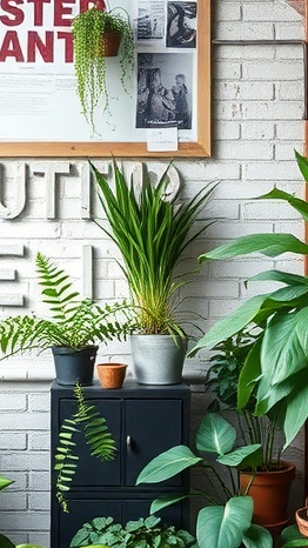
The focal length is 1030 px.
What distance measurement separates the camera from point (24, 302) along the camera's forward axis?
147 inches

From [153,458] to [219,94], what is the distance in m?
1.31

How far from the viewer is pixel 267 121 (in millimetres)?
3752

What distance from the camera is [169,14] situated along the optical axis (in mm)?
3688

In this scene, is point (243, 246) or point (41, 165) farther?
point (41, 165)

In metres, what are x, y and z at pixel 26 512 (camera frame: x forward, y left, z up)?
(3.76, 0.46, -0.85)

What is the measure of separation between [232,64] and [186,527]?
1.62 meters

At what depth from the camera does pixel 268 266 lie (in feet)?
12.4

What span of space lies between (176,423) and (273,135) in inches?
43.8

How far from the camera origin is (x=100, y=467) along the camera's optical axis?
11.0ft

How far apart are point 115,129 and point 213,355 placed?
2.89 ft

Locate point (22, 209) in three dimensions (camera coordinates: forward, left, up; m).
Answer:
(3.71, 0.47, 0.23)

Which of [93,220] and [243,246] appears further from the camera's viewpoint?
[93,220]

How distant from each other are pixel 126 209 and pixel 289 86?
2.58 feet

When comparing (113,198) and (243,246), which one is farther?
(113,198)

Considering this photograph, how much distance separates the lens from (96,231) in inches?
148

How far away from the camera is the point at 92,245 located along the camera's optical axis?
3745mm

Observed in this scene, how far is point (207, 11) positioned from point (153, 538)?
5.96 ft

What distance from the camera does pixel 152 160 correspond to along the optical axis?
3740 mm

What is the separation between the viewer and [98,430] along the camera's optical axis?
3315 millimetres

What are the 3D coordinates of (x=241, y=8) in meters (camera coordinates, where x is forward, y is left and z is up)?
(3.72, -0.32, 0.96)
